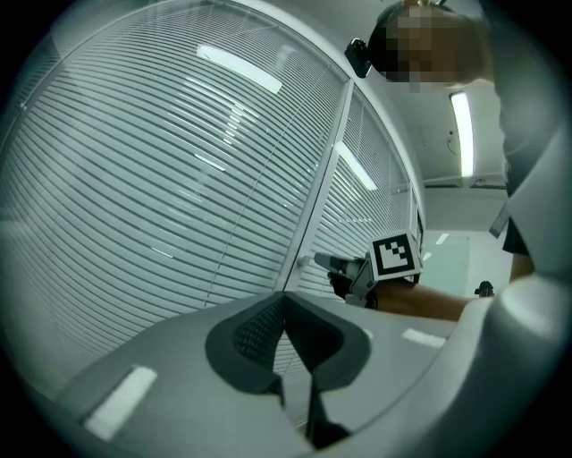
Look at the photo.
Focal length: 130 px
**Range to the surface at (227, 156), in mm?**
272 mm

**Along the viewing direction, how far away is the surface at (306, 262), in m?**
0.336 m

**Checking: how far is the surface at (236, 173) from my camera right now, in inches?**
11.3 in

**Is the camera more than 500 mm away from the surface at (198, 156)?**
No

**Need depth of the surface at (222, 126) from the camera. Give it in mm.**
260 mm

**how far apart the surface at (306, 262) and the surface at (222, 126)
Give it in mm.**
394 mm

